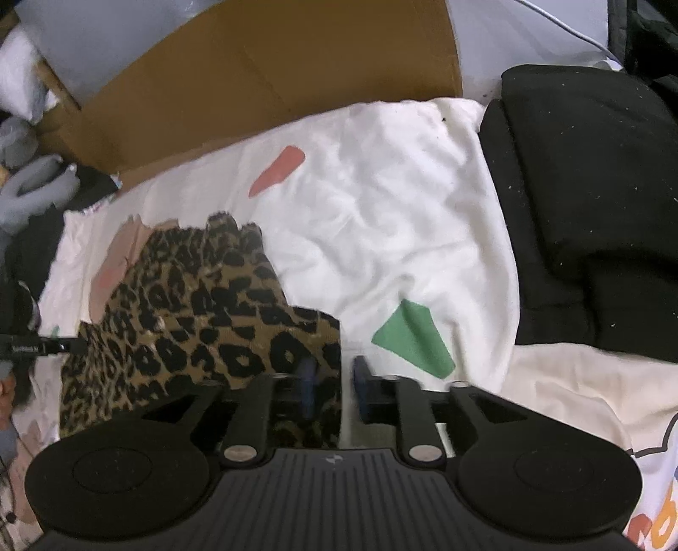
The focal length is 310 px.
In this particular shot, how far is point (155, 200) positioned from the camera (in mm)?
421

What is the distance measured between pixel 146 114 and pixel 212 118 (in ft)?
0.553

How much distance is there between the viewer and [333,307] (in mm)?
217

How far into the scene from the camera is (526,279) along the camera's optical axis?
0.541ft

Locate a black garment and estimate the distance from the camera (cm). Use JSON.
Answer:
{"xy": [593, 191], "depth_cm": 14.8}

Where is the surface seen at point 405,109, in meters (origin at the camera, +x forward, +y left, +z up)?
(0.292, -0.074, 0.188)

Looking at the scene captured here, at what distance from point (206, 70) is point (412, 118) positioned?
0.308m

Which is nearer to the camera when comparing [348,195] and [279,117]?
[348,195]

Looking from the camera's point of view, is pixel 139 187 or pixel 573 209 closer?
pixel 573 209

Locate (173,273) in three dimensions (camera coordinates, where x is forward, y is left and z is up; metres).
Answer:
(0.237, 0.135, 0.012)

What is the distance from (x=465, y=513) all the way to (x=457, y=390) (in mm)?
48

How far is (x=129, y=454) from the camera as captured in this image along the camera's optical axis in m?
0.047

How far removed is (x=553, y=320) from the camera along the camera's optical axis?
0.496ft

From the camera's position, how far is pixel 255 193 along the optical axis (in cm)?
32.3

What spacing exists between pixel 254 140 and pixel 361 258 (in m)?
0.278

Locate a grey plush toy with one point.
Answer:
(34, 185)

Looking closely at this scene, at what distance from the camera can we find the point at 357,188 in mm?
269

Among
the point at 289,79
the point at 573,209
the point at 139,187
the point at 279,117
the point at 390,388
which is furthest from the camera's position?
the point at 139,187

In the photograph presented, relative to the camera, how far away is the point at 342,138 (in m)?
0.312
